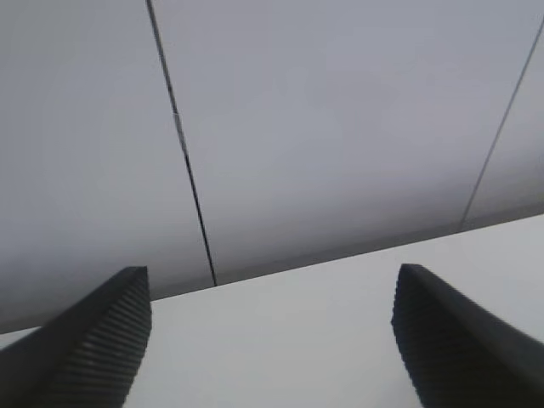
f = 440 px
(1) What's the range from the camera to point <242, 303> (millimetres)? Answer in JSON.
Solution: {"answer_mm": 500}
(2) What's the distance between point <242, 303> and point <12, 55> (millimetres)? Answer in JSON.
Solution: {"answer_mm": 326}
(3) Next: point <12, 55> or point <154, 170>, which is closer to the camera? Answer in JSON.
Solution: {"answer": "point <12, 55>"}
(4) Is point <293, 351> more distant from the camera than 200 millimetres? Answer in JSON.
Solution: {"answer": true}
